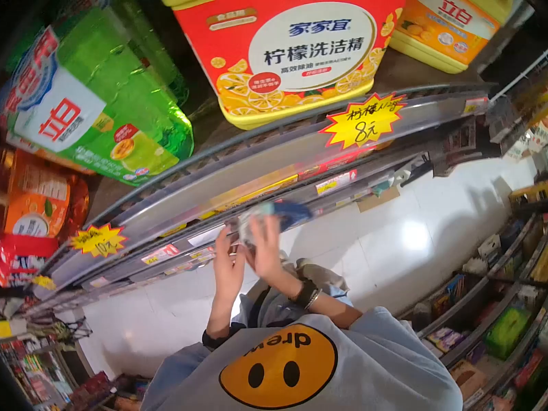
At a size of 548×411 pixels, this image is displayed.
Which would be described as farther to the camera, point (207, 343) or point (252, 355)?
point (207, 343)

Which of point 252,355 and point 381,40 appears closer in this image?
point 381,40

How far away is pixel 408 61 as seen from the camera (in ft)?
0.687

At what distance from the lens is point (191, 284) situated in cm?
146.0

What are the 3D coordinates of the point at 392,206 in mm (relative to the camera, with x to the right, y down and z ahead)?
(890, 3, 1410)

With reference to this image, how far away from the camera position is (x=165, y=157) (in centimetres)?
17.5

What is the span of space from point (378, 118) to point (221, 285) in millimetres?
362

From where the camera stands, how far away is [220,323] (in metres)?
0.347

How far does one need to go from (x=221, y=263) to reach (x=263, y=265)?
0.274ft

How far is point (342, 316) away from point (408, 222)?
1.367 m

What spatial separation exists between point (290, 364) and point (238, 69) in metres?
0.319

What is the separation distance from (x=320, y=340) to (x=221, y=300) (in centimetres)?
19.3

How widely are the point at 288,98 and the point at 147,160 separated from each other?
0.130 meters

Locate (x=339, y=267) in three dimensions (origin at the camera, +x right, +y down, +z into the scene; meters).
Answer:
(0.457, 0.437, 1.392)

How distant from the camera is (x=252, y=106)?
14.8 centimetres

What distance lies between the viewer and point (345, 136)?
208 millimetres

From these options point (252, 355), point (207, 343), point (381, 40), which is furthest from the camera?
point (207, 343)

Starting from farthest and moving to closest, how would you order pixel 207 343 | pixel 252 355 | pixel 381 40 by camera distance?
pixel 207 343 > pixel 252 355 > pixel 381 40

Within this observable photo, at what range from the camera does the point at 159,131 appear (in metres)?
0.154

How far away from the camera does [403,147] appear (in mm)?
408

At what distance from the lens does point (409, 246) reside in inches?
54.25

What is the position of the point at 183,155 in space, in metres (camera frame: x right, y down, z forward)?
(-0.090, -0.050, 0.191)
